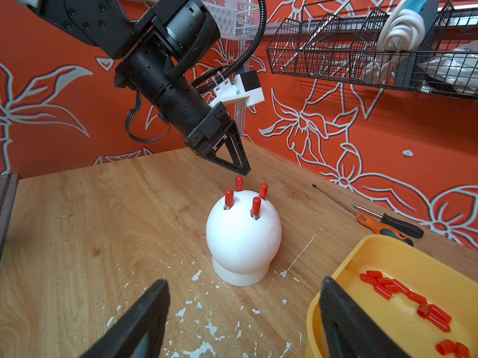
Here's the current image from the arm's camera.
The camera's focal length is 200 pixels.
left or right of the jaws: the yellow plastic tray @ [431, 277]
right
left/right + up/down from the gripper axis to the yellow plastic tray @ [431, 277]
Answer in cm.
27.7 to the right and 17.5 down
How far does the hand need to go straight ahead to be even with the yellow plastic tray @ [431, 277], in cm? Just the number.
14.3
